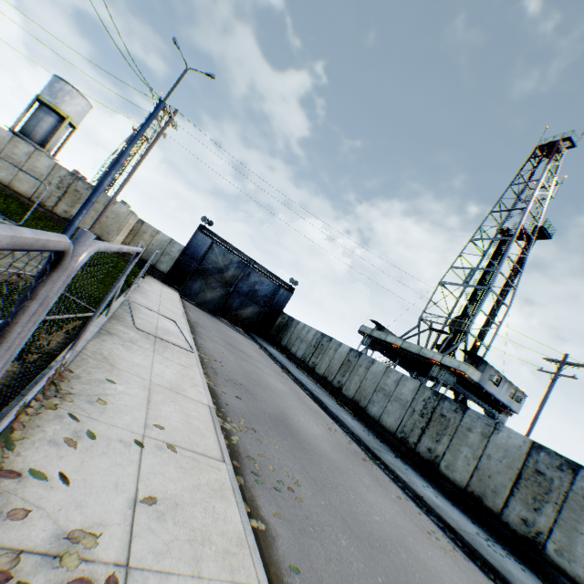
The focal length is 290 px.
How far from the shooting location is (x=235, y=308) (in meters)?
28.0

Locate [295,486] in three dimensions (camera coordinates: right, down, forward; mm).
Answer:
(61, 3745, 5613)

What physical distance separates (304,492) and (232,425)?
2.03 metres

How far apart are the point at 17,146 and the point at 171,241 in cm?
1063

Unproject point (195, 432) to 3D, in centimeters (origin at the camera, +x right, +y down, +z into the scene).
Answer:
(-163, 239, 494)

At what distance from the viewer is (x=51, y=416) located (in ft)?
11.2

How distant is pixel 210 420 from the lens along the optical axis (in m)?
5.70

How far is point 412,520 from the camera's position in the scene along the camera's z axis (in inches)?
294

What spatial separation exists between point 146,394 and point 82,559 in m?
3.21

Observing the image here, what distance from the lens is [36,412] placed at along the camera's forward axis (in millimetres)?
3223

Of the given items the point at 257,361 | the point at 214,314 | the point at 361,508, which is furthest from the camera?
the point at 214,314

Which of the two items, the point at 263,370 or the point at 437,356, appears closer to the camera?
the point at 263,370

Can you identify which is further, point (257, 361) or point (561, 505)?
point (257, 361)

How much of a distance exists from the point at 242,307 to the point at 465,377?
64.2 ft

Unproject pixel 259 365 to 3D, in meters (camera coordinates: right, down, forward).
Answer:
(-1.74, 3.94, 15.68)

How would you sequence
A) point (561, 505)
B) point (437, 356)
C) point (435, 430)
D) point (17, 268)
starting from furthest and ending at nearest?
1. point (437, 356)
2. point (435, 430)
3. point (561, 505)
4. point (17, 268)

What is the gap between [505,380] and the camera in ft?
79.3

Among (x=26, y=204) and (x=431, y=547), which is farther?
(x=26, y=204)

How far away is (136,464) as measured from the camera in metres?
3.49

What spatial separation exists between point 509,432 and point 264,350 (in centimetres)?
1578

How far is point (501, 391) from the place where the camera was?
24.1 metres

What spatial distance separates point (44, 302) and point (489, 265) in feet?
133

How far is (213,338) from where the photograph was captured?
15.5 metres
